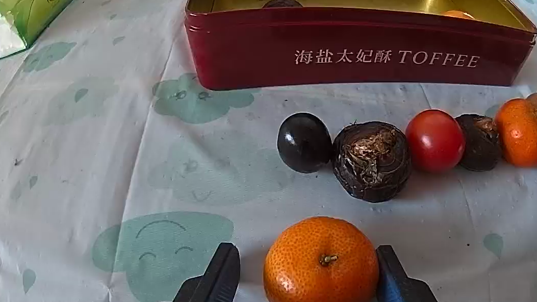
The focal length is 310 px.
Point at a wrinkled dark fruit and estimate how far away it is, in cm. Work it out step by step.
Location: (372, 153)
Opposite edges: (372, 122), (372, 202)
Apparent size = 202 - 122 = 80 px
True size ≈ 3.5 cm
Distance = focal length · true size / apparent size = 310 · 3.5 / 80 = 13.6 cm
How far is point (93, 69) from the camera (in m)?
0.19
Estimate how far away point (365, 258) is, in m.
0.10
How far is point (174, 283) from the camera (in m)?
0.12
